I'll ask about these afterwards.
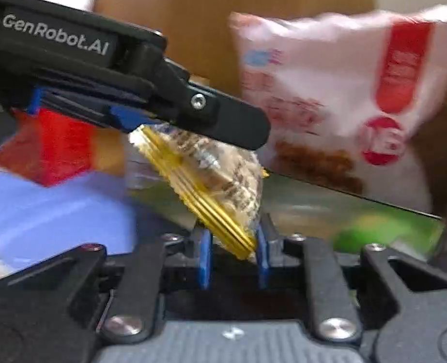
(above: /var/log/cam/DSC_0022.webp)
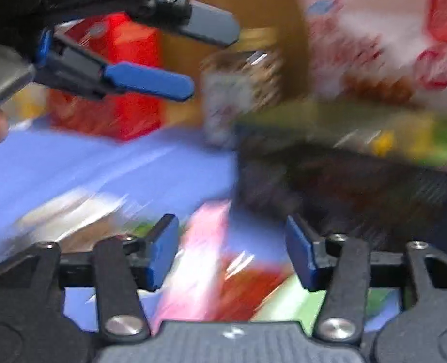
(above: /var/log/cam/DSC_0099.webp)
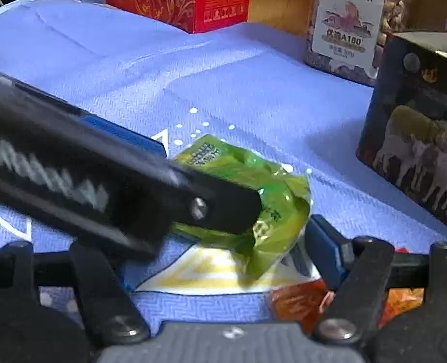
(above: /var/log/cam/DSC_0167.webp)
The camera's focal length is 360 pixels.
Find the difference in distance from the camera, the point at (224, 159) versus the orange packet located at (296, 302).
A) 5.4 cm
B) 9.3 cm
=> A
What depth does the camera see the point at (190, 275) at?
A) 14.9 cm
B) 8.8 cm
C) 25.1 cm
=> A
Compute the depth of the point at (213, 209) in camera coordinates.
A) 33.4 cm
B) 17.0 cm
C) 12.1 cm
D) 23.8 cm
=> C
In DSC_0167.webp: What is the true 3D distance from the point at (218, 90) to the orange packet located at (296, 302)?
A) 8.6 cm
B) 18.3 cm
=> B
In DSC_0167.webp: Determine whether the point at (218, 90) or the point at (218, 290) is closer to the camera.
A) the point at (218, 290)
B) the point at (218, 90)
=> A
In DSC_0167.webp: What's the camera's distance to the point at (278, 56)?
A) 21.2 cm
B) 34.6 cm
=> B
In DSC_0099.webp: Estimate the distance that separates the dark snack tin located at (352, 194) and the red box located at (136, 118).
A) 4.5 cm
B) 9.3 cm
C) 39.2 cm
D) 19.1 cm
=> C
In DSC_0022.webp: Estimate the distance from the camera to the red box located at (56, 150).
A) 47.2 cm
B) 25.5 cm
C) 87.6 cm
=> A
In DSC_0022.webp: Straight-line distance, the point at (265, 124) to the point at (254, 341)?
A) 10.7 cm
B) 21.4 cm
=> A
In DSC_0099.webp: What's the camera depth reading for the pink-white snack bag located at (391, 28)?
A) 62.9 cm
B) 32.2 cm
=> B
